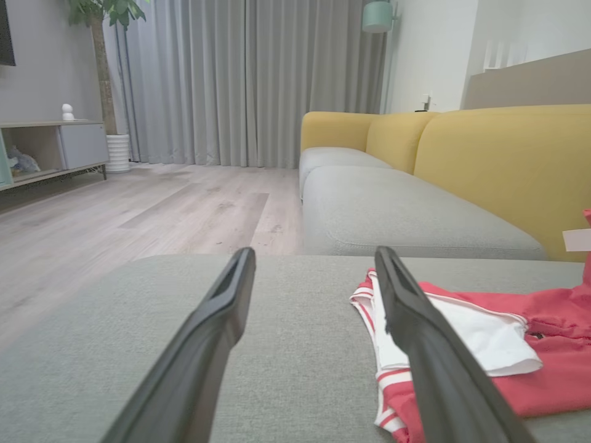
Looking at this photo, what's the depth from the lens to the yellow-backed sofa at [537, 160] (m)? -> about 0.77 metres
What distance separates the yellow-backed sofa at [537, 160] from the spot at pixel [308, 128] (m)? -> about 2.26 metres
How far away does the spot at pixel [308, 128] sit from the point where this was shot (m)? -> about 2.85 metres
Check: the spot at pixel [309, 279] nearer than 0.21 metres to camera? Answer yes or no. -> no
